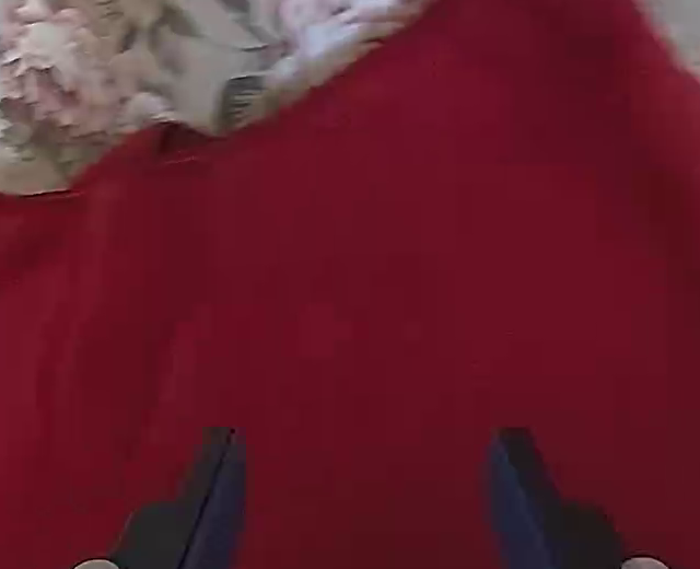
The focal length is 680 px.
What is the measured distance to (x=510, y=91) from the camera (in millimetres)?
197

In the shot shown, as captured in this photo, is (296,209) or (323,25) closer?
(296,209)

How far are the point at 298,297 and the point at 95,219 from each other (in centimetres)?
12.8

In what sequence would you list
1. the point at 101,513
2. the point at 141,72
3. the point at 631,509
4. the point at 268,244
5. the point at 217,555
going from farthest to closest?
the point at 141,72
the point at 268,244
the point at 101,513
the point at 631,509
the point at 217,555

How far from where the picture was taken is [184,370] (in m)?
0.219

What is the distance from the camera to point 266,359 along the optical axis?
0.672 feet

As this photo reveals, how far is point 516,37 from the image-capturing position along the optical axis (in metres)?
0.194

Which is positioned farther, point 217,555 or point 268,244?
point 268,244

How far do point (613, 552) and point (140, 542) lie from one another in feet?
0.214

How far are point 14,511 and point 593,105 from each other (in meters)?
0.234

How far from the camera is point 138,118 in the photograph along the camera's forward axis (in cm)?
31.2

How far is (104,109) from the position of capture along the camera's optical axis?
31.4cm

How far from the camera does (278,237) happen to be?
228 mm

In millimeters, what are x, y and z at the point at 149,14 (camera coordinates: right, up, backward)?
(-89, 119, -273)

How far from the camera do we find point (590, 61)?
0.577 ft

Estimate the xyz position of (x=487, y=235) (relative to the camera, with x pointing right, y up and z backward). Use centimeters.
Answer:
(3.9, 1.4, -18.7)

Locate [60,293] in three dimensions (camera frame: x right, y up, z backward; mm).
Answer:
(-125, -4, -273)

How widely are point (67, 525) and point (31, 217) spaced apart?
0.166 metres

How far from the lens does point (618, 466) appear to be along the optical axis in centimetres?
14.3

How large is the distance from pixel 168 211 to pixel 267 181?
0.049m

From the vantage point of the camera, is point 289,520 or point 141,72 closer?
point 289,520

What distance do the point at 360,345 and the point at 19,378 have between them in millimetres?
154

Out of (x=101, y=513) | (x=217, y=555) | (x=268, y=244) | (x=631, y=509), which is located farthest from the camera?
(x=268, y=244)
